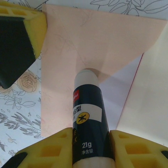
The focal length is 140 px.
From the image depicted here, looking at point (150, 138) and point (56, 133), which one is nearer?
point (56, 133)

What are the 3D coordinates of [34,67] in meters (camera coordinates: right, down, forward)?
(-0.056, -0.019, 0.157)

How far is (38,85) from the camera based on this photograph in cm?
16.4

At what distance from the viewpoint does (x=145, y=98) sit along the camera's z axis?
12.9 cm

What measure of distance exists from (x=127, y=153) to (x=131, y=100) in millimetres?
77

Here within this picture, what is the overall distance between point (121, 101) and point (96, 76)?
37mm

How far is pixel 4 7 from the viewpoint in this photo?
108 millimetres

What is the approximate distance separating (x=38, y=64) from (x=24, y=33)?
0.056 meters

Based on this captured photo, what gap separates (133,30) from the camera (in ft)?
0.368

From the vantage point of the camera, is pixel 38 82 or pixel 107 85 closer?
pixel 107 85

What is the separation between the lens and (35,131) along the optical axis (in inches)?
7.69

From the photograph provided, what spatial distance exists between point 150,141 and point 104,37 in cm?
9.0

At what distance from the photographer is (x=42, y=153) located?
70 millimetres

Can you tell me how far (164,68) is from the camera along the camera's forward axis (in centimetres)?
11.5

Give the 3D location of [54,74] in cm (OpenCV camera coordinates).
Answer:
(-3.2, -1.1, 15.1)

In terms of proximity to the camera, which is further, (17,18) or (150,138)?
(150,138)

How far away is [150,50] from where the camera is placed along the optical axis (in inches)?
4.45

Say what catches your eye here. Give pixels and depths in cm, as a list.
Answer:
- envelope (84, 38): 12.7 cm
- glue stick (87, 105): 9.6 cm
